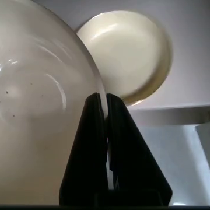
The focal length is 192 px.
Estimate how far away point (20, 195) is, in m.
0.157
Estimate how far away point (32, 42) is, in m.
0.147
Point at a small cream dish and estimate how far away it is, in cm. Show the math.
Pixel: (128, 55)
Edges: (110, 12), (152, 93)
Span in the image = √((152 − 110)² + (93 − 12)²) = 91 px
Actual span ≈ 13.0 cm
Depth = focal length × actual span ÷ span in the image = 192 × 13.0 ÷ 91 = 27.4 cm
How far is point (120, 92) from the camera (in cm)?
26.4
